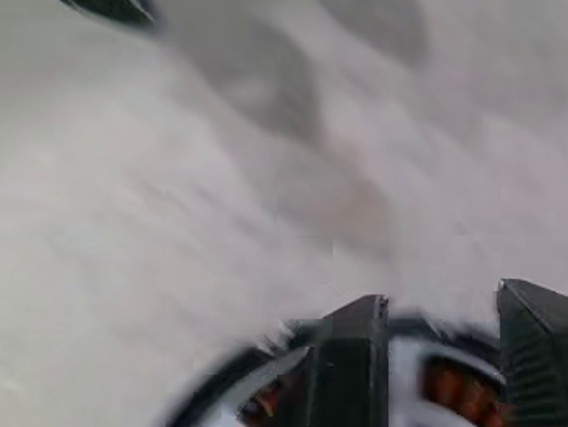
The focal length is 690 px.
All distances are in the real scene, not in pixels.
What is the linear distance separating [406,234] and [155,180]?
7.1 cm

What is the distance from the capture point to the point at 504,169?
188 millimetres

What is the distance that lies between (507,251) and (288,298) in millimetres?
58

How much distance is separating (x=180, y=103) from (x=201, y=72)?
0.012m

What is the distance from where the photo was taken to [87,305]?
17.5 centimetres

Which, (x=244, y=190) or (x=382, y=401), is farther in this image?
(x=244, y=190)

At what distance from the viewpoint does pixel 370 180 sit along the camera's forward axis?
0.191 meters

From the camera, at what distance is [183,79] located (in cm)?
21.1

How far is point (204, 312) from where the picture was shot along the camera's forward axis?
17.2cm

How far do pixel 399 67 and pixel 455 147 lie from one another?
0.032 m

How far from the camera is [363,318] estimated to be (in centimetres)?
8.9

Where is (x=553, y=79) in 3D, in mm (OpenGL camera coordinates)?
(81, 40, -200)

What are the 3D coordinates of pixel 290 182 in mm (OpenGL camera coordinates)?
(2, 8, -193)

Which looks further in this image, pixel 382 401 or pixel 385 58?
pixel 385 58

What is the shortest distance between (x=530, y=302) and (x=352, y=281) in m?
0.089

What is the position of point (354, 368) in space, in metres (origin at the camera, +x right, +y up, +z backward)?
(0.008, -0.017, -0.075)

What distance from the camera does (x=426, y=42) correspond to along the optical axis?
0.691 ft

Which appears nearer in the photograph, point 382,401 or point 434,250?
point 382,401

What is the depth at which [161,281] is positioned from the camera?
178 millimetres

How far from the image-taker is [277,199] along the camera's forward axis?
190 mm

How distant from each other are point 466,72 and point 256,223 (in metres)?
0.079
